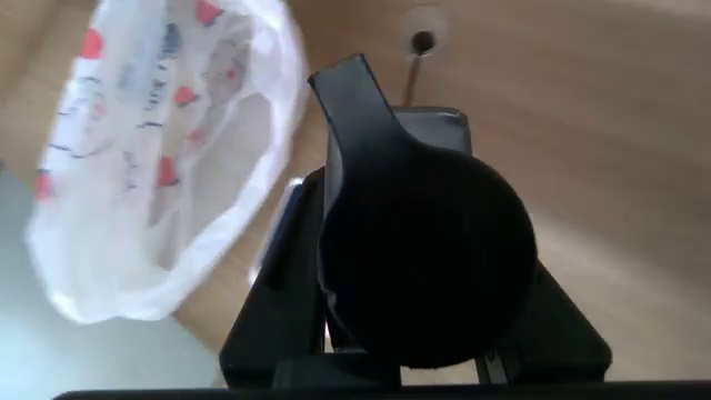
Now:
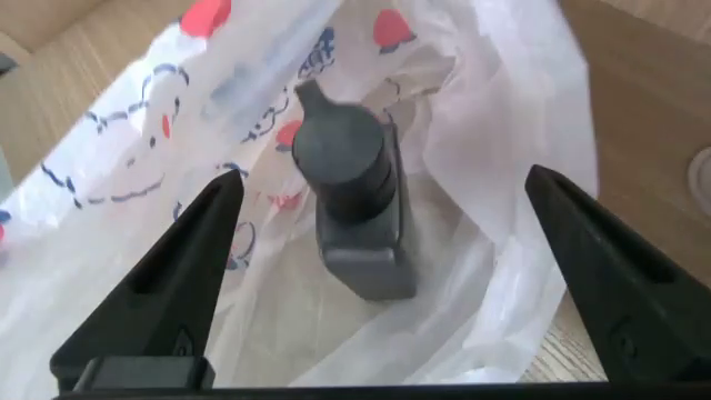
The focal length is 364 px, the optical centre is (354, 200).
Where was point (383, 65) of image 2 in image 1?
[213, 33]
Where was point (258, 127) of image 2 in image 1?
[155, 96]
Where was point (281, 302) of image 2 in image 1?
[209, 189]
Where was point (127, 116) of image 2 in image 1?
[76, 108]
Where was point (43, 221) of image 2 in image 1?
[63, 168]
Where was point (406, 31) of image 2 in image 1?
[217, 9]
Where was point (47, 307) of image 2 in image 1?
[82, 211]
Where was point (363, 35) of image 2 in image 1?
[192, 20]
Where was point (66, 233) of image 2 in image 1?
[75, 173]
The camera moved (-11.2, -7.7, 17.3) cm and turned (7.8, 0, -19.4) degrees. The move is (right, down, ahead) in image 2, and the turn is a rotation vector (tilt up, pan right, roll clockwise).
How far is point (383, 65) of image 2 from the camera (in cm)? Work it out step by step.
Match in image 1: (213, 33)
Lens distortion: small
With the camera's turn undone = (213, 33) rotated by (-7.8, 0, 19.4) degrees = (273, 55)
Shift in x = 273 − 383 = -110 px
Pixels from centre = 273 − 354 = -81 px
Depth = (focal length × move right − pixels from centre × move ahead) / shift = (364 × (-11.2) − (-81) × 17.3) / (-110) = (-4076.8 − (-1401.3)) / (-110) = -2675.5 / (-110) = 24.3 cm
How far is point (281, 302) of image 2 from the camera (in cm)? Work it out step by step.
Match in image 1: (209, 189)
Lens distortion: small
With the camera's turn undone = (209, 189) rotated by (-7.8, 0, 19.4) degrees = (213, 190)
Shift in y = 190 − 302 = -112 px
Pixels from centre = 190 − 200 = -10 px
Depth = (focal length × move down − pixels from centre × move ahead) / shift = (364 × (-7.7) − (-10) × 17.3) / (-112) = (-2802.8 − (-173)) / (-112) = -2629.8 / (-112) = 23.5 cm
